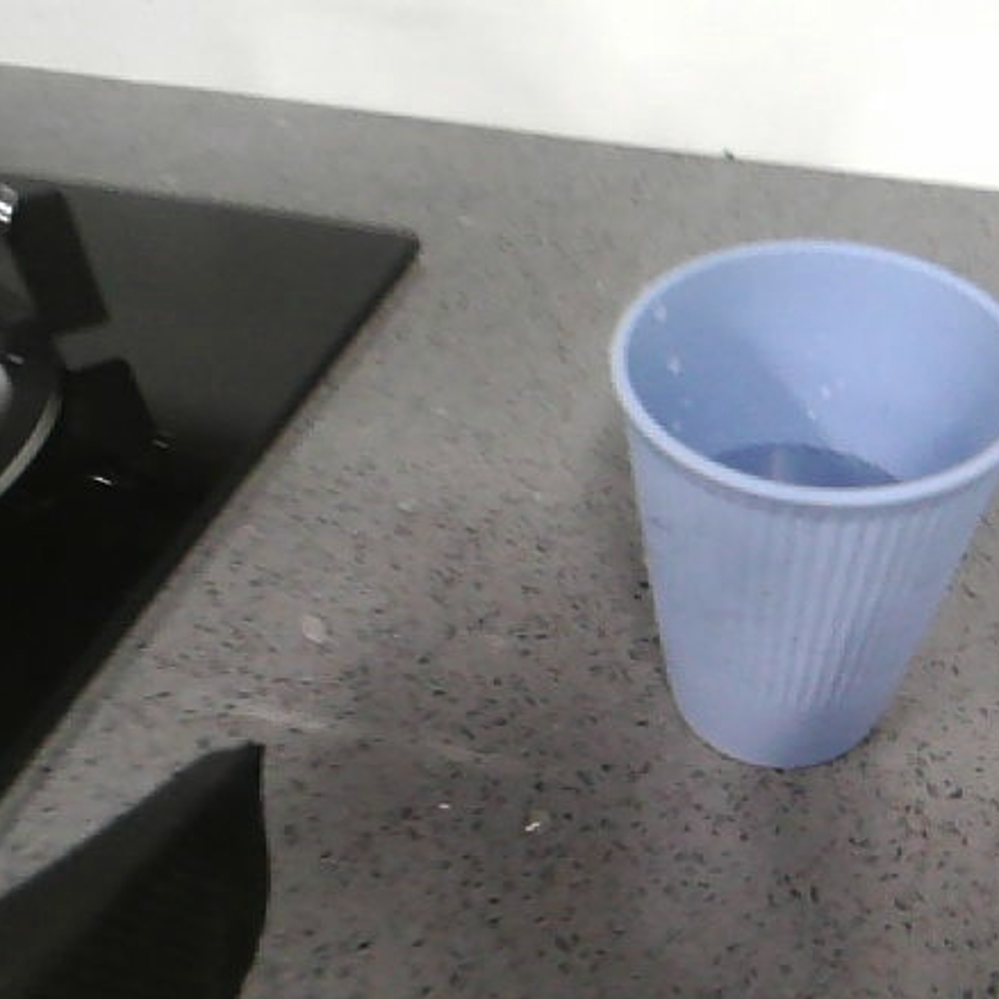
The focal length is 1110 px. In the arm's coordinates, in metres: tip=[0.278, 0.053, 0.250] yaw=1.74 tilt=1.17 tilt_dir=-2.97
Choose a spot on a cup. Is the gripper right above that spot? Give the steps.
Cup: at (820, 504)
Spot straight below the gripper: below the image
Error right in the image: about 0.027 m
Error up in the image: about 0.076 m
Image right, in the arm's axes = (cos(yaw), sin(yaw)) = (cos(1.74), sin(1.74)) = (-0.168, 0.986)
Image up, in the arm's axes = (-sin(yaw), cos(yaw)) = (-0.986, -0.168)
Move = error right * image right + error up * image up = 0.027 * (-0.168, 0.986) + 0.076 * (-0.986, -0.168) = (-0.079, 0.014) m
New position = tip + move = (0.278, 0.053) + (-0.079, 0.014) = (0.199, 0.067) m
Distance to move = sqrt((-0.079)^2 + 0.014^2) = 0.080 m
Lined up (within 0.02 m)? 0.080 >= 0.02, so no
